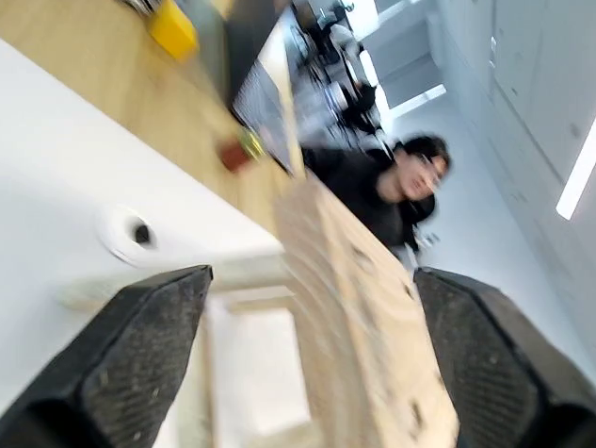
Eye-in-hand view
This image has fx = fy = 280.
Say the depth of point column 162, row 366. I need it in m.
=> 0.069 m
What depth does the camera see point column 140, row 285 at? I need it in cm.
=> 7.0 cm
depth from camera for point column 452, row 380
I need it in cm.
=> 7.2 cm
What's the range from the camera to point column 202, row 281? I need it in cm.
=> 9.4 cm
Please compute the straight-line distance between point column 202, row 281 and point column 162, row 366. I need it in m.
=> 0.029 m
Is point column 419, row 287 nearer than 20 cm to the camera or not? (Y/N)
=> Y
